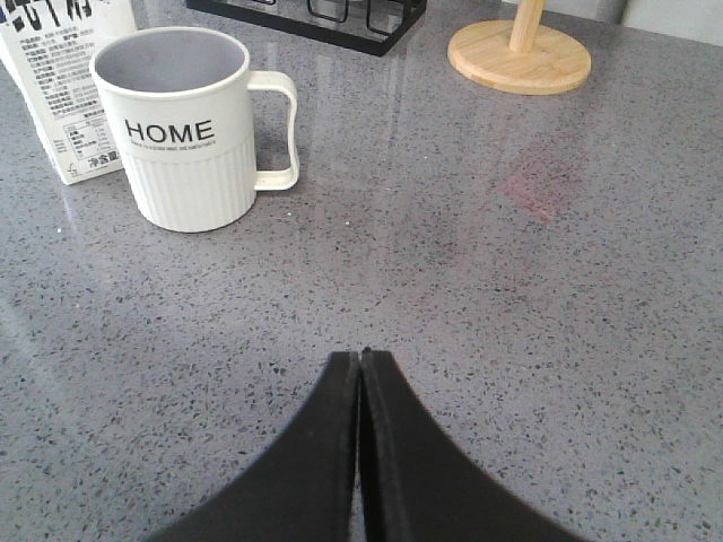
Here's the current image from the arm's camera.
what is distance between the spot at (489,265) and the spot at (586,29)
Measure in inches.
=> 15.0
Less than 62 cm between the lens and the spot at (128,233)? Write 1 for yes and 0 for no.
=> 1
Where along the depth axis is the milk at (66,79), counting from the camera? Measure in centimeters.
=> 32.5
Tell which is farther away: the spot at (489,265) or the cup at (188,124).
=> spot at (489,265)
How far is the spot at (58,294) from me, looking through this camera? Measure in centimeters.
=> 30.8
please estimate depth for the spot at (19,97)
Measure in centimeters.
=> 43.0
